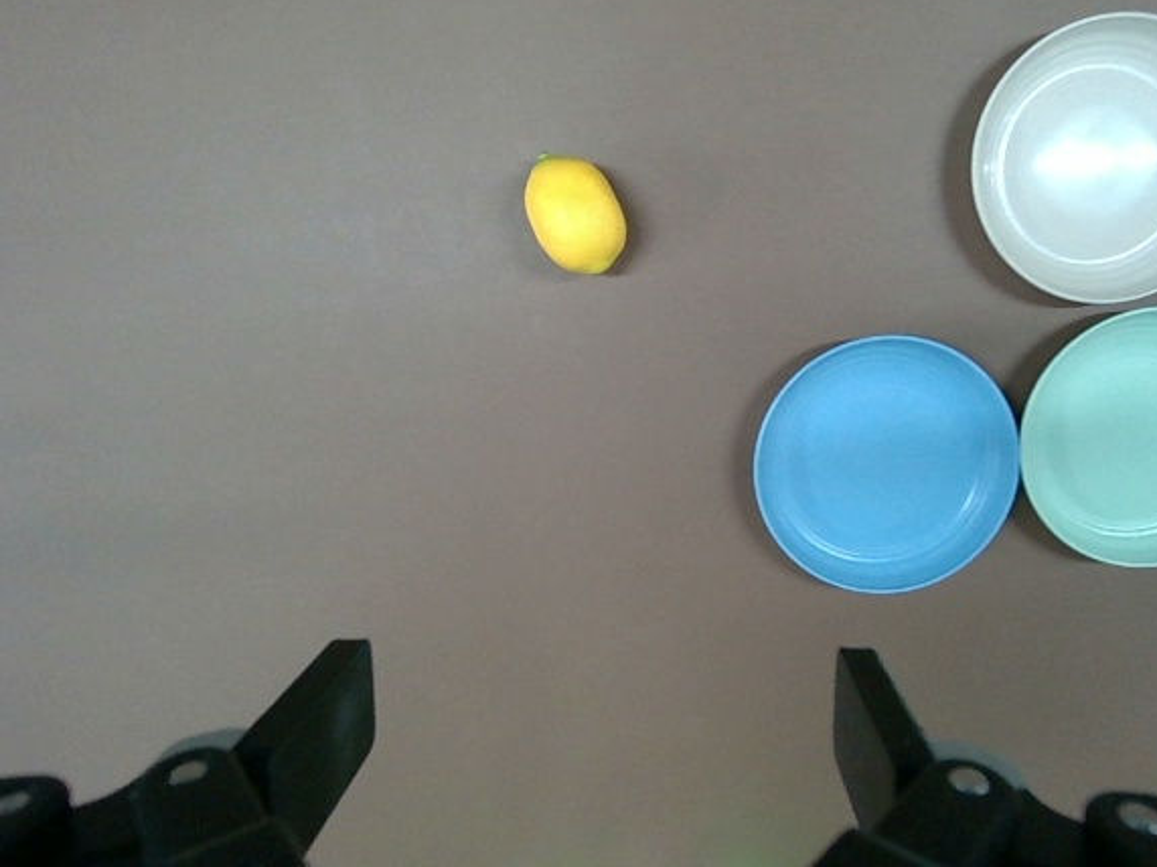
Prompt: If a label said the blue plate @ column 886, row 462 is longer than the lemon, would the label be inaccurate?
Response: no

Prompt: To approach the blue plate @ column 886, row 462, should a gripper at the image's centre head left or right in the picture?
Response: right

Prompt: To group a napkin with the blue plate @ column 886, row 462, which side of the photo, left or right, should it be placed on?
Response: right

